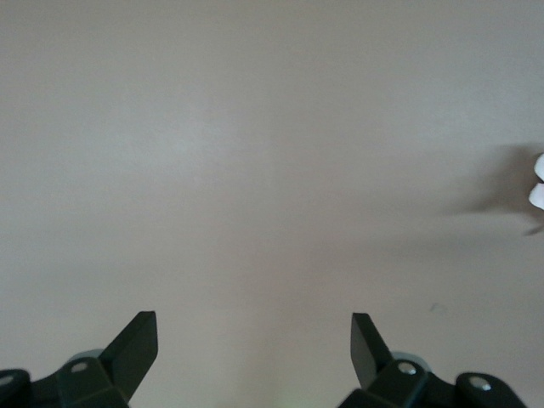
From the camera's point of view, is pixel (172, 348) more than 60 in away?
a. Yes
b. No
b. No
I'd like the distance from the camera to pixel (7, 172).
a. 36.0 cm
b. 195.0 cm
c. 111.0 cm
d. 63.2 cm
d. 63.2 cm
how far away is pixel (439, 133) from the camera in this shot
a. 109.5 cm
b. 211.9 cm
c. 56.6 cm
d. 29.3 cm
c. 56.6 cm
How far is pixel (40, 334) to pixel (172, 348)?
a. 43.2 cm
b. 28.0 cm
b. 28.0 cm
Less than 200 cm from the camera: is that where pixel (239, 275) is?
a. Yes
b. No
a. Yes
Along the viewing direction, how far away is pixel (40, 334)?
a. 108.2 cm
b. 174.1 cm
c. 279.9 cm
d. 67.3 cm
d. 67.3 cm
